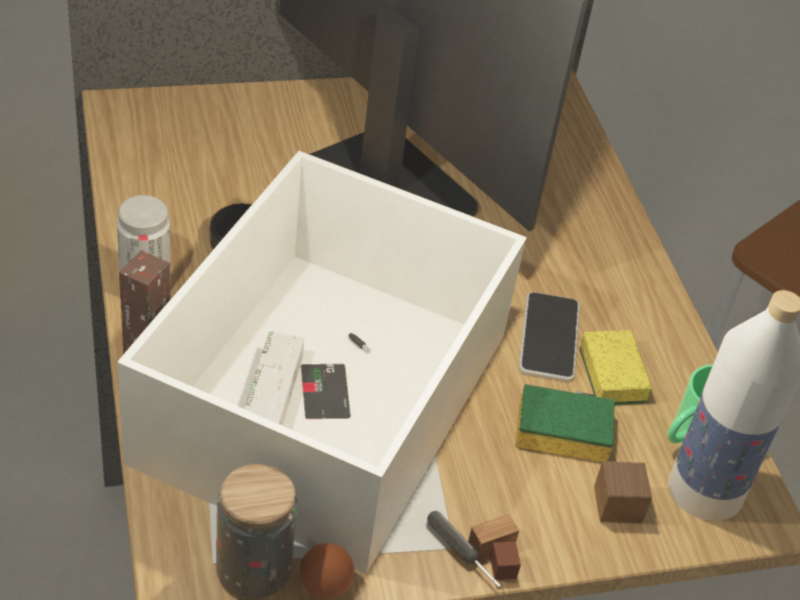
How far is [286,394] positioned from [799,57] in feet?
9.278

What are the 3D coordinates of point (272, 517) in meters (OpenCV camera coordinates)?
(-0.124, 0.211, 1.337)

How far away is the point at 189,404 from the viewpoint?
140.4cm

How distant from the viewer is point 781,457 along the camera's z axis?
9.478 feet

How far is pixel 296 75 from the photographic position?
205.7cm

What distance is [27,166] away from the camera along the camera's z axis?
3.283m

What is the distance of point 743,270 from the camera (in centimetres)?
262.6

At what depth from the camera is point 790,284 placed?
258.4cm

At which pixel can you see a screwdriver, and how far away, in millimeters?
(455, 540), 1484 millimeters

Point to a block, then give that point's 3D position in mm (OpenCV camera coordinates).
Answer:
[493,534], at (101, 252, 1482)

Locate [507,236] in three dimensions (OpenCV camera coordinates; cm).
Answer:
(12.6, -7.4, 161.2)

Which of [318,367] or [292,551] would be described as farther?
[318,367]

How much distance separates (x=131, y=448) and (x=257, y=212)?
309 mm

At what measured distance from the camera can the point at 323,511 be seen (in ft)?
4.667

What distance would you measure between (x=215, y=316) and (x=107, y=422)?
997mm

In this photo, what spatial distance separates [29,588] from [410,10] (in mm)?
1358

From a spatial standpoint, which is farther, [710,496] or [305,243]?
[305,243]

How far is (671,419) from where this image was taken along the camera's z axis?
65.50 inches

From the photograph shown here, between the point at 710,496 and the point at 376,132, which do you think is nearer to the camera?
the point at 710,496
